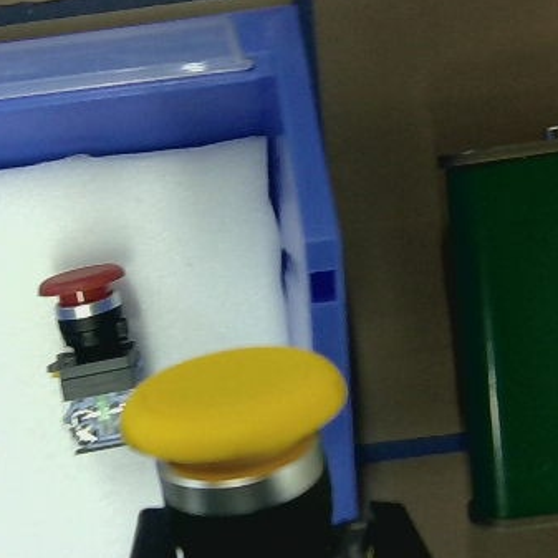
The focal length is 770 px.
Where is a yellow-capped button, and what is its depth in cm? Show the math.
Position in the image: (230, 413)
Edges: (122, 430), (345, 396)
Apparent size = sqrt((345 - 122)^2 + (430 - 396)^2) = 226 px
Actual size ≈ 4.3 cm
Distance = focal length * actual size / apparent size = 770 * 4.3 / 226 = 14.7 cm
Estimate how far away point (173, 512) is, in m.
0.142
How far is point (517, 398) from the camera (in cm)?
32.1
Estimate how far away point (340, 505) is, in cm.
26.0
